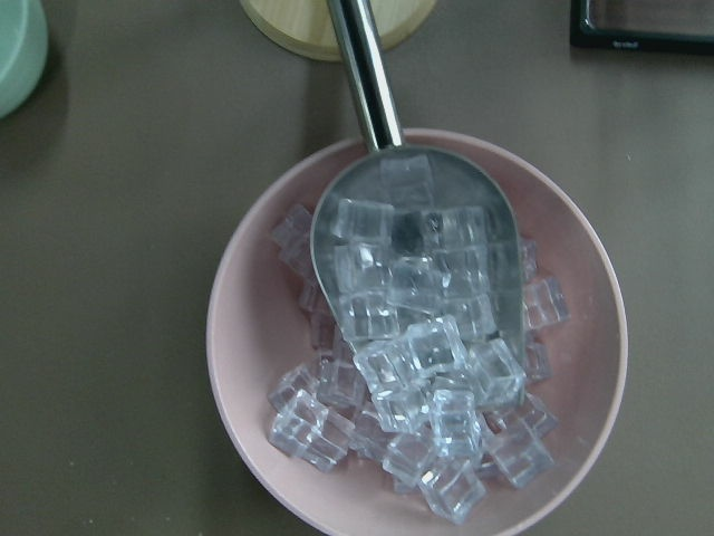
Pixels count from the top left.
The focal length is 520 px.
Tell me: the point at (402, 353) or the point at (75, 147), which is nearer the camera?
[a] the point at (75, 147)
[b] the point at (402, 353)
[b]
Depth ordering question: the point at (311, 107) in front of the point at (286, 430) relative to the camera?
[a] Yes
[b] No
[b]
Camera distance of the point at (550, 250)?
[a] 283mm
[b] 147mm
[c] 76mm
[a]
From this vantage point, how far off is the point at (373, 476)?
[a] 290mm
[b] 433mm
[a]
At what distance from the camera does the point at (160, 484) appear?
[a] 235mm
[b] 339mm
[b]
